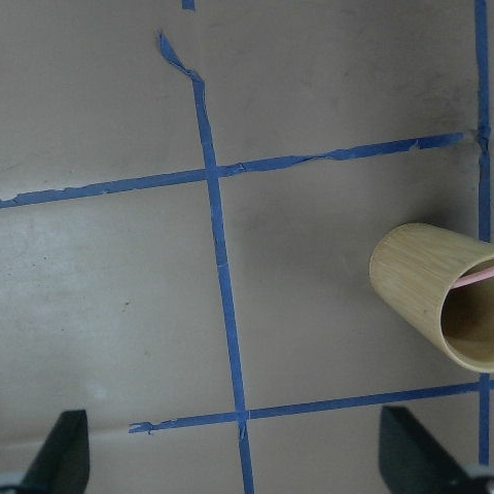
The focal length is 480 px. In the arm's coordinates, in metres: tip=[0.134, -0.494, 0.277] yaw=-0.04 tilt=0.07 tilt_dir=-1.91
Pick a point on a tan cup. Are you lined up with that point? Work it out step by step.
Tan cup: at (473, 321)
Where the gripper would land: (215, 262)
Offset right in the picture ≈ 0.204 m
Offset up in the picture ≈ -0.038 m
Picture right, in the arm's axes = (cos(yaw), sin(yaw)) = (cos(-0.04), sin(-0.04)) = (0.999, -0.040)
Picture up, in the arm's axes = (-sin(yaw), cos(yaw)) = (0.040, 0.999)
Move = offset right × picture right + offset up × picture up = 0.204 × (0.999, -0.040) + (-0.038) × (0.040, 0.999) = (0.202, -0.046) m
Target = tip + move = (0.134, -0.494) + (0.202, -0.046) = (0.336, -0.540) m
Distance to move = √(0.202² + (-0.046)²) = 0.207 m
Lined up (within 0.02 m)? 0.207 ≥ 0.02, so no
